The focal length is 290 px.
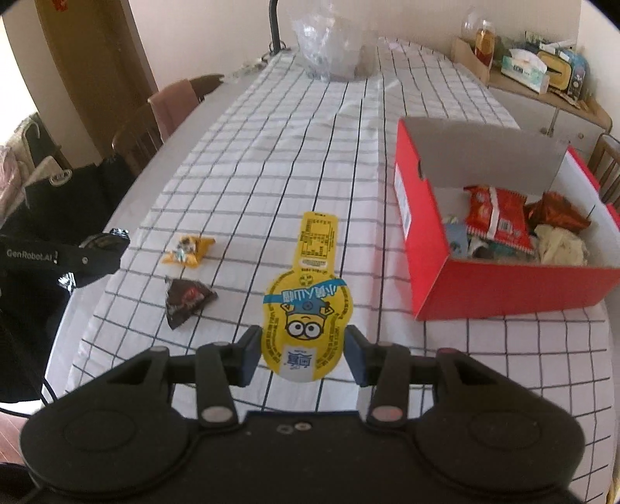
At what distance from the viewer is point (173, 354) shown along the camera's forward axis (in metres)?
0.277

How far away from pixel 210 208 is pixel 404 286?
0.285 metres

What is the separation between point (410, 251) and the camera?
300 mm

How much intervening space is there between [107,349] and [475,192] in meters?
0.514

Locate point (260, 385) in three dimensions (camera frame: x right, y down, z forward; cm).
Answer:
(-4.2, 11.4, 25.3)

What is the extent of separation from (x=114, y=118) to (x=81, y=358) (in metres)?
2.392

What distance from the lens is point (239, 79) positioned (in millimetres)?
745

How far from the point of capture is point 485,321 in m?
0.258

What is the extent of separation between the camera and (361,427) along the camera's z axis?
0.053 m

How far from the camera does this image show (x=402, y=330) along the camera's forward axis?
26.8cm

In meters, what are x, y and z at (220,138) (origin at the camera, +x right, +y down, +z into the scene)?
(-0.168, -0.251, 0.520)

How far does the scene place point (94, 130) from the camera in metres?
1.605

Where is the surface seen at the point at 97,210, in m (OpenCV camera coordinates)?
(-0.565, -0.146, 0.626)

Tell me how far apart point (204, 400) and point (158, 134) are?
965 mm

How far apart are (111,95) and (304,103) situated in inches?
86.73

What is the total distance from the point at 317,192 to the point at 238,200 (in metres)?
0.113

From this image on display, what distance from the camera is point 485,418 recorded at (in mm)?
49

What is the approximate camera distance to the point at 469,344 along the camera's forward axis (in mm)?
248

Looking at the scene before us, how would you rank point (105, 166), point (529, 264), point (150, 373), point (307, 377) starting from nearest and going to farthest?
1. point (150, 373)
2. point (307, 377)
3. point (529, 264)
4. point (105, 166)

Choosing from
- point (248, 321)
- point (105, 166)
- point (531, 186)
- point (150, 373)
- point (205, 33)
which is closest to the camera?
point (150, 373)

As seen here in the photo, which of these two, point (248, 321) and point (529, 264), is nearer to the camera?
point (529, 264)

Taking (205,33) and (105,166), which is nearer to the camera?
(105,166)
